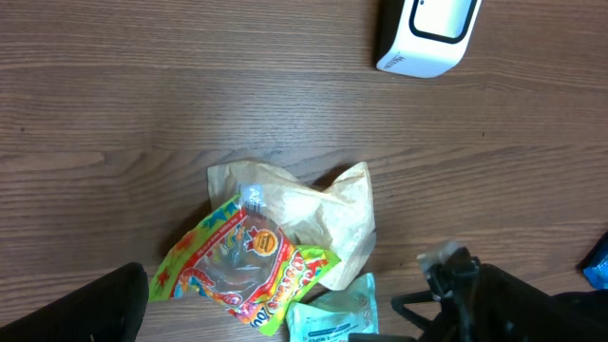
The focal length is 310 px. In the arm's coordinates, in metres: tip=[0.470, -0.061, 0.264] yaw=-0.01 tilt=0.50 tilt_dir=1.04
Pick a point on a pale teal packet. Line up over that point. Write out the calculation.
Pale teal packet: pixel (338, 314)
Spot straight below the gripper: (246, 198)
Offset right in the picture ≈ 0.102 m
Offset up in the picture ≈ -0.136 m
Picture right, in the arm's axes = (cos(yaw), sin(yaw)) = (cos(-0.01), sin(-0.01)) = (1.000, -0.010)
Picture up, in the arm's axes = (-sin(yaw), cos(yaw)) = (0.010, 1.000)
Move = offset right × picture right + offset up × picture up = 0.102 × (1.000, -0.010) + (-0.136) × (0.010, 1.000) = (0.101, -0.137) m
New position = tip + move = (0.470, -0.061) + (0.101, -0.137) = (0.571, -0.198) m
Length of the move = √(0.101² + (-0.137)²) = 0.170 m
Lined up before the move (within 0.02 m)? 0.170 ≥ 0.02, so no
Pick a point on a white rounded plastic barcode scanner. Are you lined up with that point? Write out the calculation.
White rounded plastic barcode scanner: pixel (427, 25)
Spot straight below the gripper: (246, 198)
Offset right in the picture ≈ 0.187 m
Offset up in the picture ≈ 0.185 m
Picture right, in the arm's axes = (cos(yaw), sin(yaw)) = (cos(-0.01), sin(-0.01)) = (1.000, -0.010)
Picture up, in the arm's axes = (-sin(yaw), cos(yaw)) = (0.010, 1.000)
Move = offset right × picture right + offset up × picture up = 0.187 × (1.000, -0.010) + 0.185 × (0.010, 1.000) = (0.189, 0.183) m
New position = tip + move = (0.470, -0.061) + (0.189, 0.183) = (0.659, 0.122) m
Length of the move = √(0.189² + 0.183²) = 0.263 m
Lined up (within 0.02 m)? 0.263 ≥ 0.02, so no
